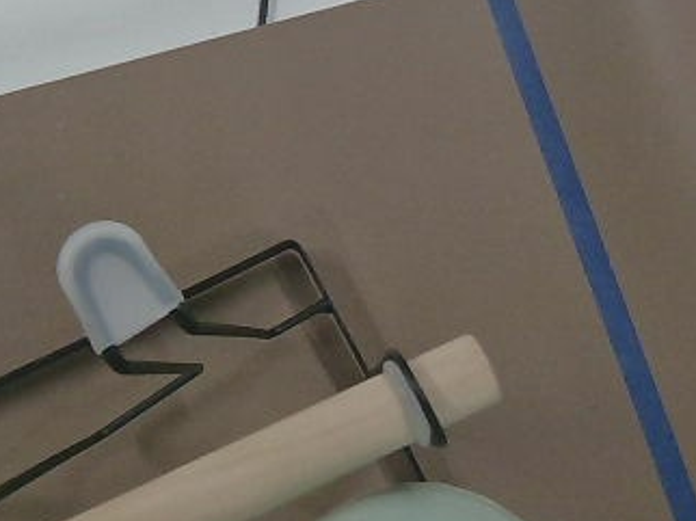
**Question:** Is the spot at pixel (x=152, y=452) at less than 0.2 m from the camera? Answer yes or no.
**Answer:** No

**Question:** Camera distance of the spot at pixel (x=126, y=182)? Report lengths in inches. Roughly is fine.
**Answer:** About 15 in.

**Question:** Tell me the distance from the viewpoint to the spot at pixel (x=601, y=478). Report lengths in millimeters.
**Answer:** 366 mm, roughly.

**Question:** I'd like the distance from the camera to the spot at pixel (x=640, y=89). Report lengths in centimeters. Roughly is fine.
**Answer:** Roughly 39 cm from the viewpoint.

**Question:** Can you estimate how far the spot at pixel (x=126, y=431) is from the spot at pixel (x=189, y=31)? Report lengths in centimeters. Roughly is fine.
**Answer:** ~22 cm

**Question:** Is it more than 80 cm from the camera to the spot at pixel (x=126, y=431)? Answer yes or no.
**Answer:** No

